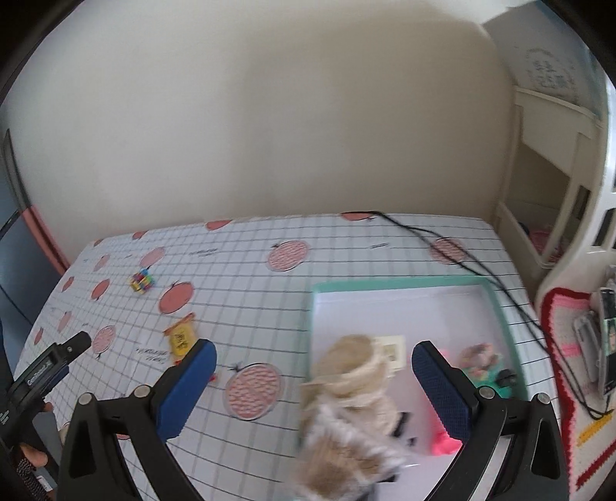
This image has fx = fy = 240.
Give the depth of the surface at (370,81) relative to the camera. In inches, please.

Maybe 12.4 in.

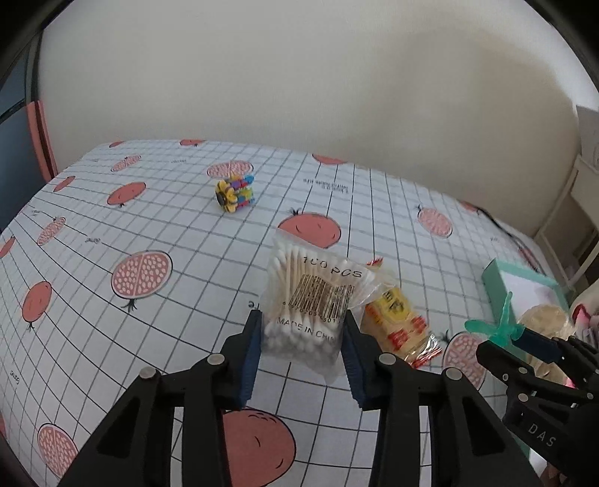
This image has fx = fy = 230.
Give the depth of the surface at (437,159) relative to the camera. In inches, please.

Maybe 15.7 in.

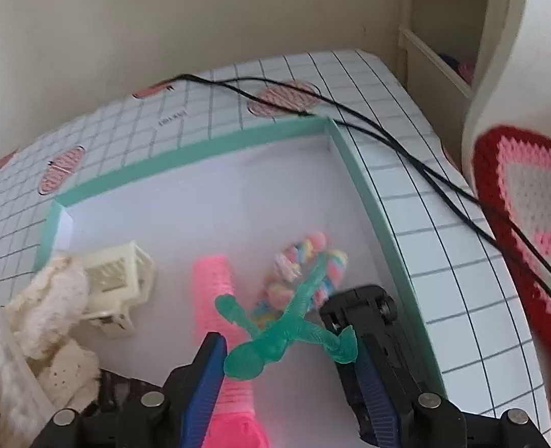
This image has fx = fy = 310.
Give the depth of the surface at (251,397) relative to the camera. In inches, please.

Maybe 4.8 in.

